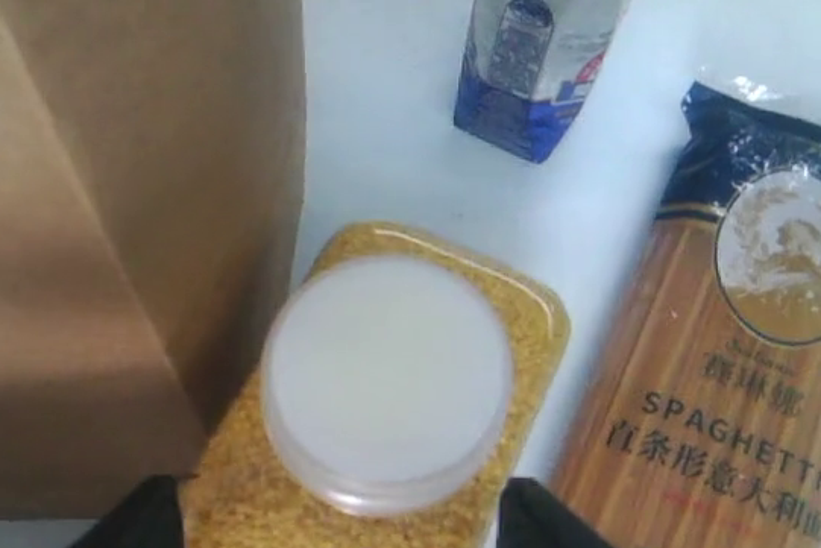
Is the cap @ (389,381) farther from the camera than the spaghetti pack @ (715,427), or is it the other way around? The spaghetti pack.
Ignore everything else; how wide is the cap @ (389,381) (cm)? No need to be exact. 4 cm.
